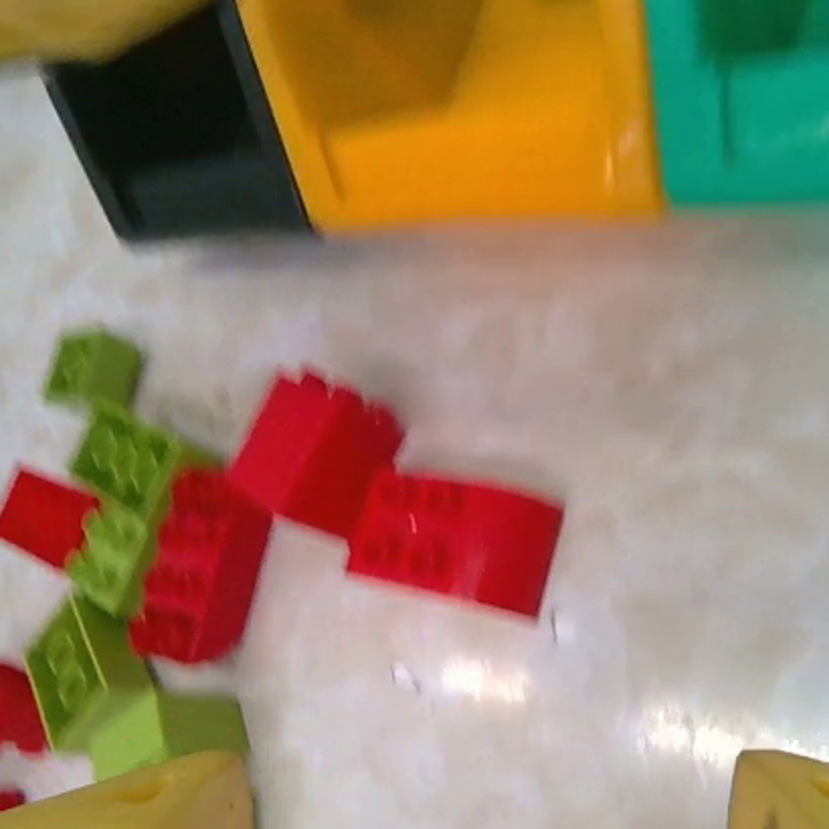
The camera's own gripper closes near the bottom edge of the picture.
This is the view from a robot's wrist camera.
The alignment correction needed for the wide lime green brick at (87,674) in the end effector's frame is 13.3cm to the left and 9.9cm down.
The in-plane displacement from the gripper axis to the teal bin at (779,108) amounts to 5.9cm to the right and 7.3cm up.
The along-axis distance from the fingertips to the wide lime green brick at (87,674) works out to 14.4cm.
